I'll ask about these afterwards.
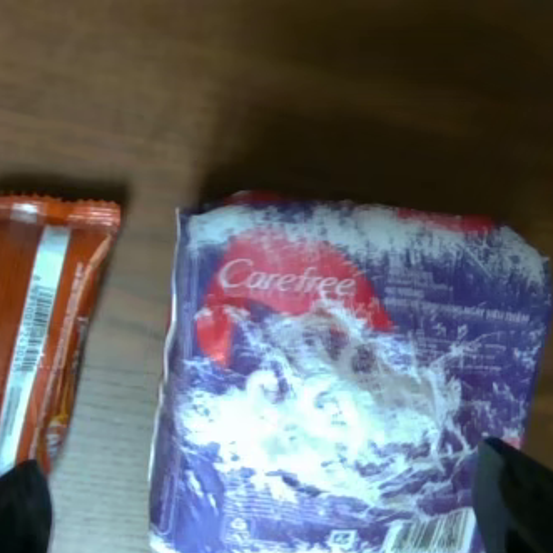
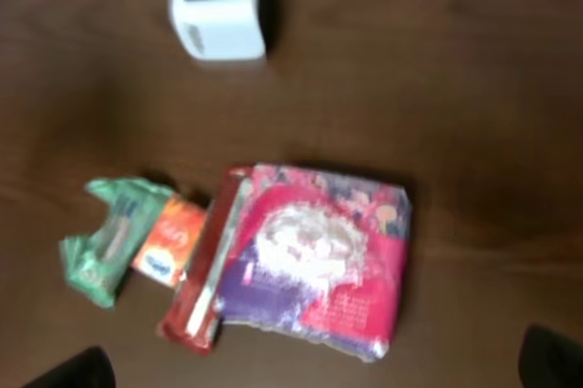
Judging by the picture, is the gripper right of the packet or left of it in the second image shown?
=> right
